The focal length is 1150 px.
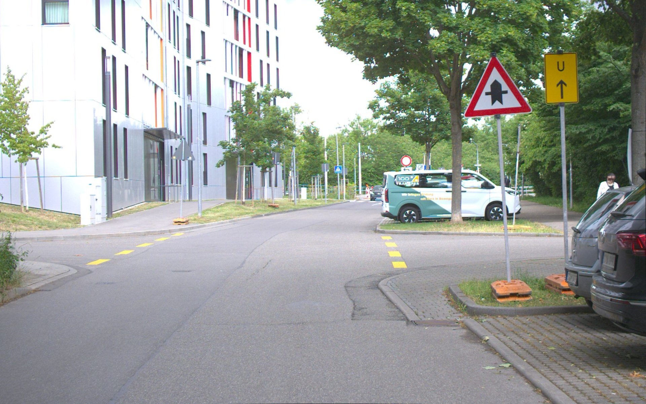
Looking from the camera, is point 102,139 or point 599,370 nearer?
point 599,370

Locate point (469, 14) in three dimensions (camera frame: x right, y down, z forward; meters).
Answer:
(4.28, -5.22, 33.10)

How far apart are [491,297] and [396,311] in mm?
1257

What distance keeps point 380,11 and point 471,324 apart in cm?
2250

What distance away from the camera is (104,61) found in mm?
43106

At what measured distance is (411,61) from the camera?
3699cm

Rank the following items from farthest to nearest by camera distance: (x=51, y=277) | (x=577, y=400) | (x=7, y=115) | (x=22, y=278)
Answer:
(x=7, y=115), (x=51, y=277), (x=22, y=278), (x=577, y=400)

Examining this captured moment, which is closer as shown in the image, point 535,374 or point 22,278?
point 535,374

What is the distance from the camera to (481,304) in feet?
45.0

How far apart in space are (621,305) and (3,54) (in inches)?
1472

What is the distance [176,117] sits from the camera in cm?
6601

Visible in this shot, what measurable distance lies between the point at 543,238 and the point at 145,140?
27.9 m

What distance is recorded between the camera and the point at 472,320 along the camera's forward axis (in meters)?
13.1

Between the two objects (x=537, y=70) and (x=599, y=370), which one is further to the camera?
(x=537, y=70)

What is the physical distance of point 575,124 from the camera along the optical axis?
135 ft

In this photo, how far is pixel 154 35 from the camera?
189 ft

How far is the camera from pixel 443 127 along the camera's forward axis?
62.1 metres

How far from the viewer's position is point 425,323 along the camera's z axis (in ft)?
42.3

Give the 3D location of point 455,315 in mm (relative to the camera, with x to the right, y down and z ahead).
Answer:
(1567, 1367, 13455)

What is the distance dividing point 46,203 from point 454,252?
2231cm

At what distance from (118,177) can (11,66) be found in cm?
614

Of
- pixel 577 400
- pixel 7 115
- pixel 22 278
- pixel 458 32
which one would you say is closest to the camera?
pixel 577 400

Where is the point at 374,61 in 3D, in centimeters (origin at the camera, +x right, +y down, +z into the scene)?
(168, -420, 3571)
